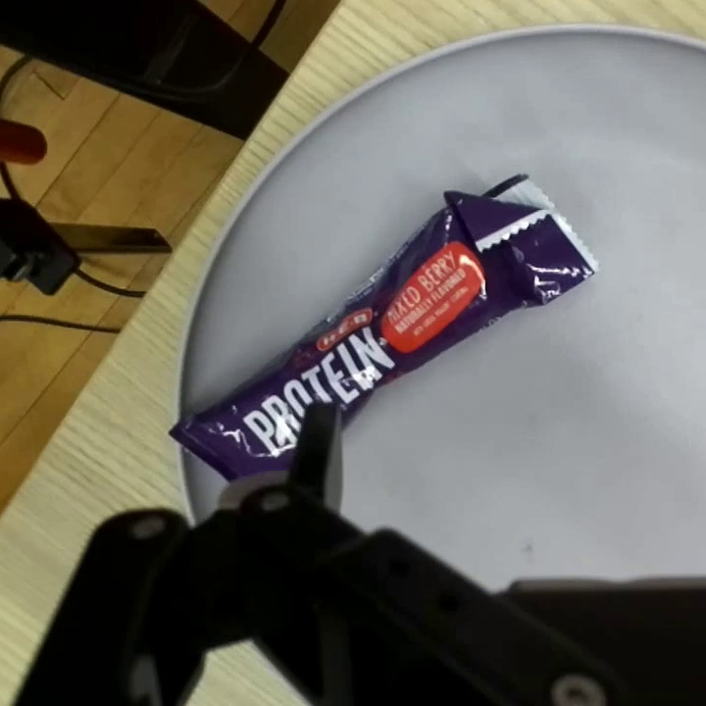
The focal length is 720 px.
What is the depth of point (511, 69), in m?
0.238
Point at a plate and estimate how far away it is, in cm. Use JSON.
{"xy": [698, 294], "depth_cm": 23.9}
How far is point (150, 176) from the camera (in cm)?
100.2
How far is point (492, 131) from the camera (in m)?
0.241
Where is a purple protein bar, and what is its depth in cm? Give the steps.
Pixel: (402, 324)
Edges: (184, 445), (555, 212)
Apparent span = sqrt((555 - 184)^2 + (445 - 212)^2) = 438 px
Actual span ≈ 15.0 cm
Distance from the camera = focal length * actual span / apparent span = 720 * 15.0 / 438 = 24.7 cm
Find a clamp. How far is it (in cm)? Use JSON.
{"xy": [2, 240], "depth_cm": 28.7}
